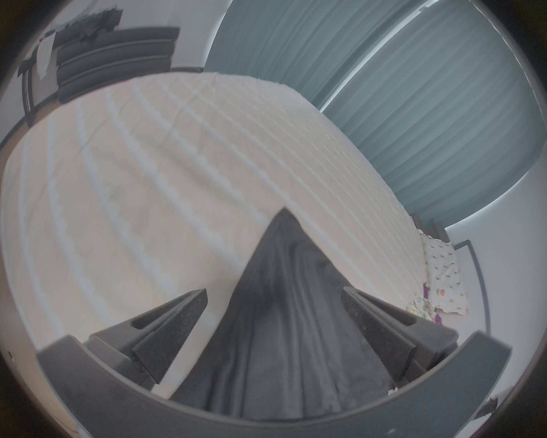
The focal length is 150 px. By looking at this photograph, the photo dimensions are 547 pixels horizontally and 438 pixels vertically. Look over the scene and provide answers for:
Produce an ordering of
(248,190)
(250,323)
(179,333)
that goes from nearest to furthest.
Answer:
(179,333) < (250,323) < (248,190)

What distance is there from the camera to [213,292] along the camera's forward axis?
0.15 m

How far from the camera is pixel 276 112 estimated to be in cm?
46.7

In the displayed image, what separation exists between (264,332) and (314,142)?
0.56 metres

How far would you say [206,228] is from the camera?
18.0cm

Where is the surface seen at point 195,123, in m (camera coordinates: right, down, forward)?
(-0.159, -0.194, 0.249)

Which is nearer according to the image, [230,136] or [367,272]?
[230,136]

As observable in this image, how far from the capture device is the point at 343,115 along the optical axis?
105.2cm

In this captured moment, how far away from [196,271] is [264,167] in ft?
0.73

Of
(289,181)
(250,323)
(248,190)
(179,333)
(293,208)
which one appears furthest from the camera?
(289,181)

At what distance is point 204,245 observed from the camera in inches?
6.66

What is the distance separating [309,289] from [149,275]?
0.21 metres

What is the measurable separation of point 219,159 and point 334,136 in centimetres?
73.6

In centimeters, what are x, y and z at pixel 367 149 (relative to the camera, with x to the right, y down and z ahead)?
(85.8, -63.2, 112.5)

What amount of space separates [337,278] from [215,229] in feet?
0.72

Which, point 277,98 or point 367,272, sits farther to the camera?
point 277,98

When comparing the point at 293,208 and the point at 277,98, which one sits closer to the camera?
the point at 293,208

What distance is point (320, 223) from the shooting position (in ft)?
0.98

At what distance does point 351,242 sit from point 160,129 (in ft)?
1.52

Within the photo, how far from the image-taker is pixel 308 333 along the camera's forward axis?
0.573ft

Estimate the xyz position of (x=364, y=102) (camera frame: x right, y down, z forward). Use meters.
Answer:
(0.754, -0.961, 0.895)

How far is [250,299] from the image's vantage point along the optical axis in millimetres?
165

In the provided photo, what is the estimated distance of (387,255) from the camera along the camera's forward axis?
0.42 m
